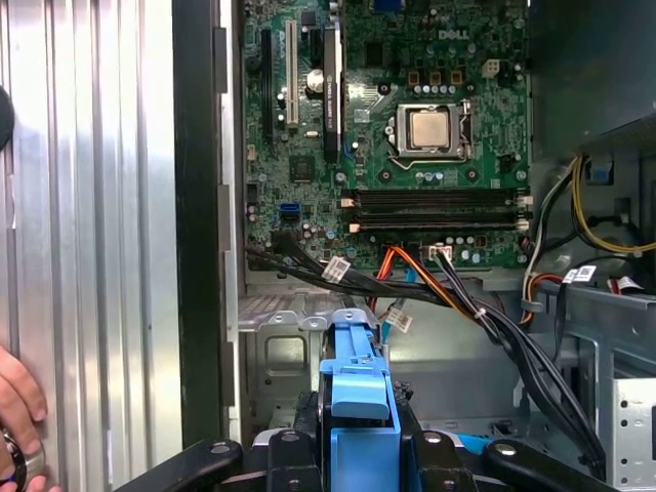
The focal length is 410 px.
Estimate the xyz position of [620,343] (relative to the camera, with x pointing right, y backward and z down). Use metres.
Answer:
(0.180, -0.246, 0.057)

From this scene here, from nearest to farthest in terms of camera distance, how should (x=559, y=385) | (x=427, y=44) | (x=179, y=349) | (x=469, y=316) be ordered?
(x=179, y=349) < (x=559, y=385) < (x=469, y=316) < (x=427, y=44)

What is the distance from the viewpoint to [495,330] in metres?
0.294

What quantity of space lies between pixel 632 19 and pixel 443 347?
0.273 meters

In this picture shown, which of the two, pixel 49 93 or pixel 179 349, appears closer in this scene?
pixel 179 349

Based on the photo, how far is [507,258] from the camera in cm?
35.3

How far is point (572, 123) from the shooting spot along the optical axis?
11.92 inches

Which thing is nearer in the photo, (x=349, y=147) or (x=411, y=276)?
(x=411, y=276)

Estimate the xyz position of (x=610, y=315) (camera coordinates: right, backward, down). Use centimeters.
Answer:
(17.9, -25.4, 4.1)

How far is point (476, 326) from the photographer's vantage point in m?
0.371

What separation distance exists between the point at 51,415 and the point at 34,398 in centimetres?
2.4

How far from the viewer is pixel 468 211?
0.344 meters

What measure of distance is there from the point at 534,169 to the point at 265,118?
0.243m

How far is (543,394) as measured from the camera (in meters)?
0.250

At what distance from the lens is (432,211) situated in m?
0.342

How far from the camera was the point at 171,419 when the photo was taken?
0.366m

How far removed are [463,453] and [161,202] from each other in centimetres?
33.0

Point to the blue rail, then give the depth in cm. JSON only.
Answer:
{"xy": [359, 384], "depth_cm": 12.5}
